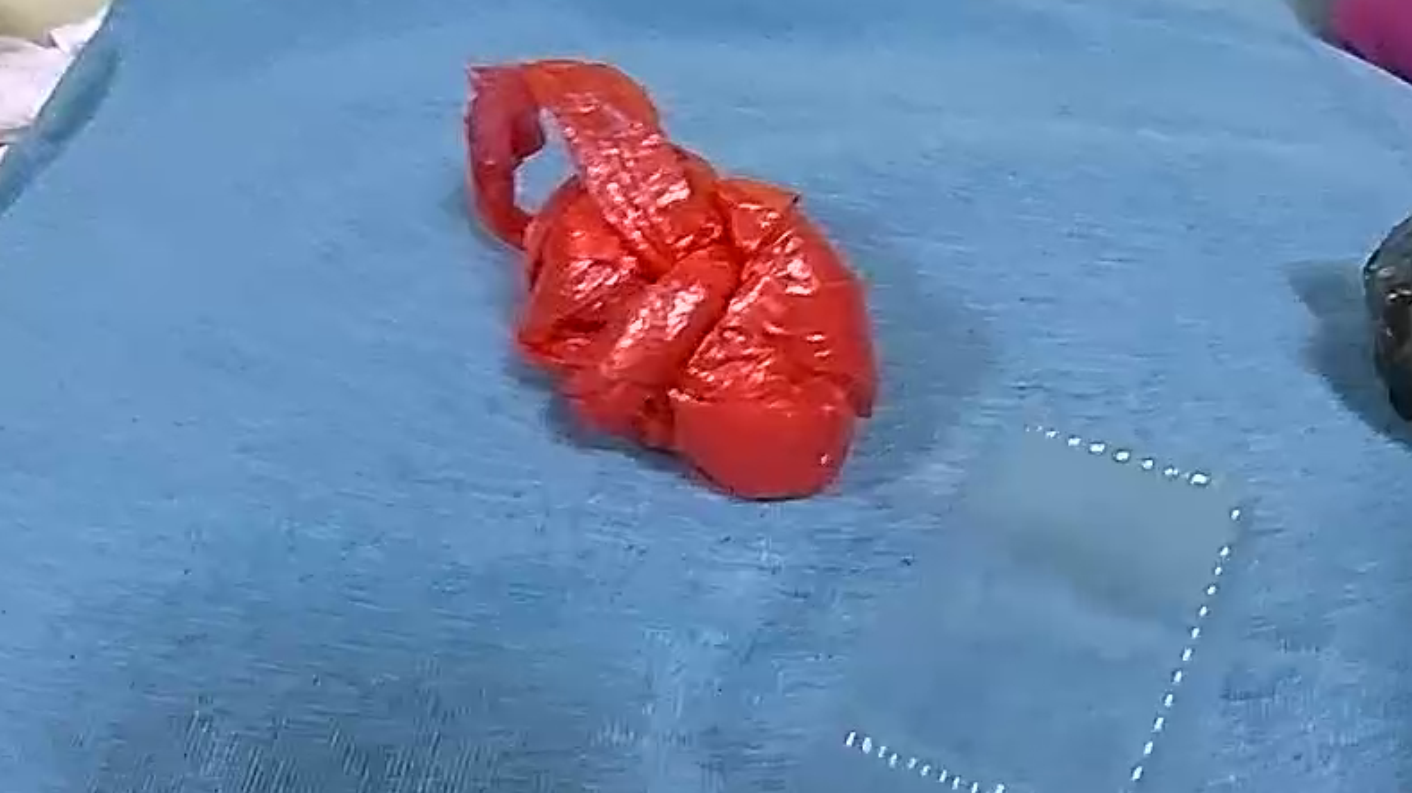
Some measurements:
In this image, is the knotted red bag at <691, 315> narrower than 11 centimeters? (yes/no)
Yes
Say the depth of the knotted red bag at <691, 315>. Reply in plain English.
The distance between the lens and the knotted red bag at <691, 315> is 202 millimeters.
